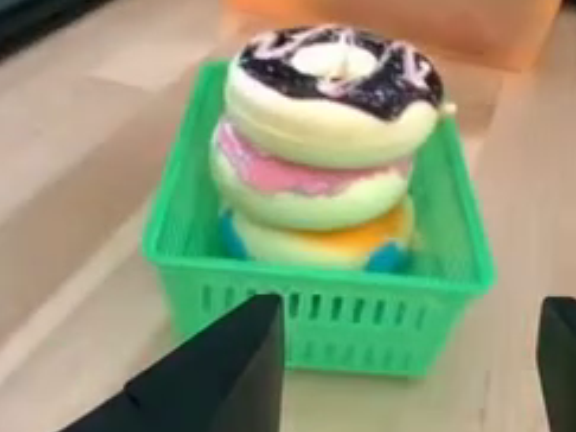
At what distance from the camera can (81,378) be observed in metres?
0.278

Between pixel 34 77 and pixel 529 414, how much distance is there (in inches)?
13.41

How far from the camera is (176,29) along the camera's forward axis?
0.544 metres

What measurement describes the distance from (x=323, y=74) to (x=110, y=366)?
13.1cm

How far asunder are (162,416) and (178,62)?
0.448 meters

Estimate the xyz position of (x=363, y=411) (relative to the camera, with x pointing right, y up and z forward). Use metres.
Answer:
(0.027, -0.070, 0.275)

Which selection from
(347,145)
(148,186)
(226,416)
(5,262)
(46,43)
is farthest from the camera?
(46,43)

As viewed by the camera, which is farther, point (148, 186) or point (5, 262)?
point (148, 186)

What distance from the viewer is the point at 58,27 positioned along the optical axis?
0.525m

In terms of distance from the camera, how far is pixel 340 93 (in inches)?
10.48

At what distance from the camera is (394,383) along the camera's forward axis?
0.286 m

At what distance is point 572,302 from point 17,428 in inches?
8.25

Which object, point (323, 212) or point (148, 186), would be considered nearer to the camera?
point (323, 212)

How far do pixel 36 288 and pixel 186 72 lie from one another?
21.5 centimetres

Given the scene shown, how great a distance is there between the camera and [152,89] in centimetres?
46.6

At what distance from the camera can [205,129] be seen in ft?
1.075

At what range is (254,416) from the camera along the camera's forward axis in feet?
0.280

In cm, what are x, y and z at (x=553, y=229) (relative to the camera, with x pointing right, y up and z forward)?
(13.4, -0.6, 37.8)

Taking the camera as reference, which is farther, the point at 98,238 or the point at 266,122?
the point at 98,238

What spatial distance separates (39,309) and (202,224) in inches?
2.79

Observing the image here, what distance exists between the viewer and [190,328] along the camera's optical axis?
27.0 centimetres

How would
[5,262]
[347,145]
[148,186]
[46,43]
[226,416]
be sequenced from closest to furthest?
1. [226,416]
2. [347,145]
3. [5,262]
4. [148,186]
5. [46,43]

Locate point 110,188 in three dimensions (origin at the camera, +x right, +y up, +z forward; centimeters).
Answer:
(-8.5, 1.3, 37.7)
